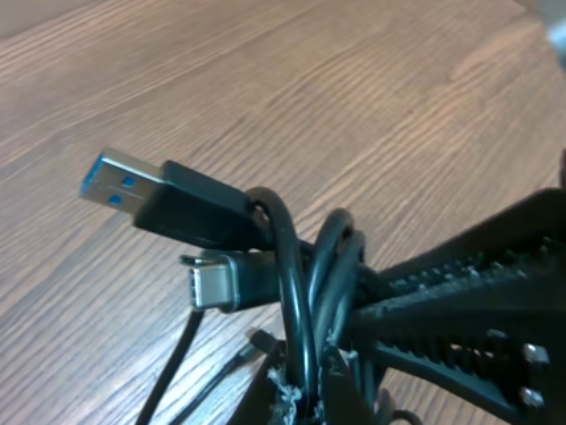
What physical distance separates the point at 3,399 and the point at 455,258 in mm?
319

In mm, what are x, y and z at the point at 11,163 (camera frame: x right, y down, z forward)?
(-244, -45, 402)

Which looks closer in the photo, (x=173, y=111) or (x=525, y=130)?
(x=173, y=111)

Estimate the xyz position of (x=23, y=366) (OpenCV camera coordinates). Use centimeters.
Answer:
(-18.3, 10.8, 31.4)

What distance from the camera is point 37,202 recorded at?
1.258ft

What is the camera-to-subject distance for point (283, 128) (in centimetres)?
45.7

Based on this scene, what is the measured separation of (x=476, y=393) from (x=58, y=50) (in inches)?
20.62

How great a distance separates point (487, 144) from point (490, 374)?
0.413m

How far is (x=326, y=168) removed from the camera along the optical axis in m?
0.435

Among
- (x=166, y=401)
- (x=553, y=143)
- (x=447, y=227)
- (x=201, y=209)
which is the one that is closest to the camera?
(x=201, y=209)

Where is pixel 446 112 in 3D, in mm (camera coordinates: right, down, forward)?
(195, -118, 496)

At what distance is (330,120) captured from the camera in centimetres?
47.0

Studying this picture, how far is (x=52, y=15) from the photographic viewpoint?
1.676 feet

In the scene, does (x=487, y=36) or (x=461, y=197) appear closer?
(x=461, y=197)

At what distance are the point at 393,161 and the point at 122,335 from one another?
0.995 feet

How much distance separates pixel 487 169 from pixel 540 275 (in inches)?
15.45

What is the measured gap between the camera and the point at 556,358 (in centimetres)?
10.0

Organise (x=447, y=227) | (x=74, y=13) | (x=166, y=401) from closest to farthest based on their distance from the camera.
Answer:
(x=166, y=401) < (x=447, y=227) < (x=74, y=13)

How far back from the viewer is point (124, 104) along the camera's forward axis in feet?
1.483

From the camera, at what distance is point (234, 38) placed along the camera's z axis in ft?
1.727

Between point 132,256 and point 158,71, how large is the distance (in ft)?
0.739

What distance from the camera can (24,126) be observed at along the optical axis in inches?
16.79

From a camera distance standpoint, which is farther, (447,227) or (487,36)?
(487,36)
